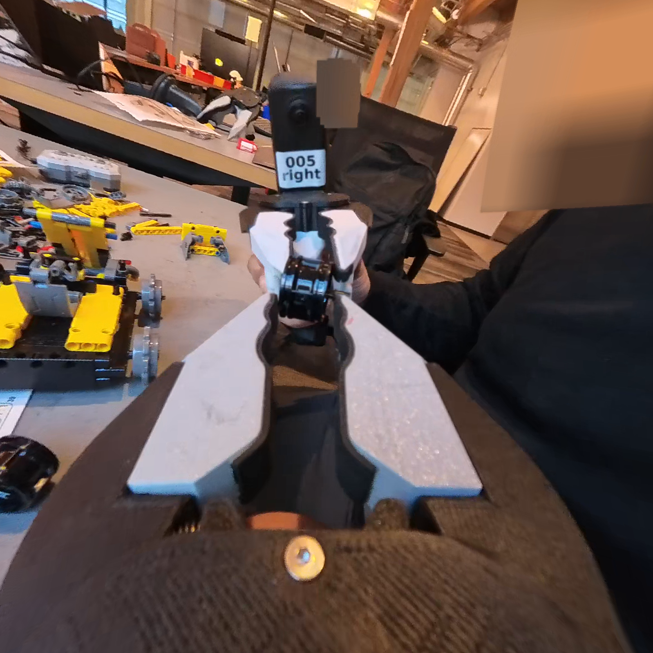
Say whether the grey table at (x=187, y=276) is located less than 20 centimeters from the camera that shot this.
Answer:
no
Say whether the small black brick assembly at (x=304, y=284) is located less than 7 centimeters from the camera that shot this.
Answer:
no
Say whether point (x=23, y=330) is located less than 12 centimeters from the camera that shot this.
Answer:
no
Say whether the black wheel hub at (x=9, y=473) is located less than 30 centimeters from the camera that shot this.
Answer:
yes
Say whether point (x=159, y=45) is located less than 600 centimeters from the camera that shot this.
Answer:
yes
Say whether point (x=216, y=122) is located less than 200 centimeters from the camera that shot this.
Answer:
yes
